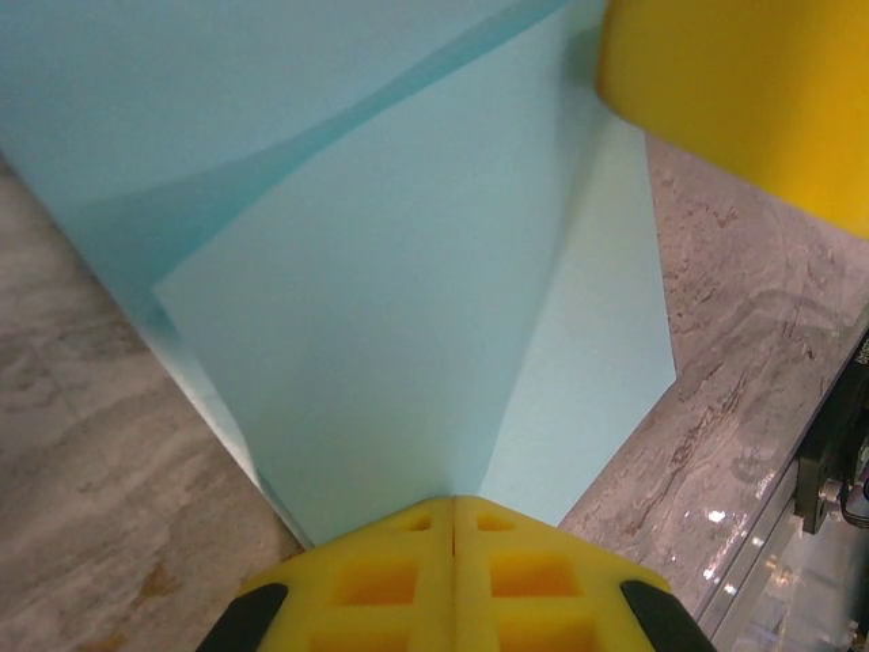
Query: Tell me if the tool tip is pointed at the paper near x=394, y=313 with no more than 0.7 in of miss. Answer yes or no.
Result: no
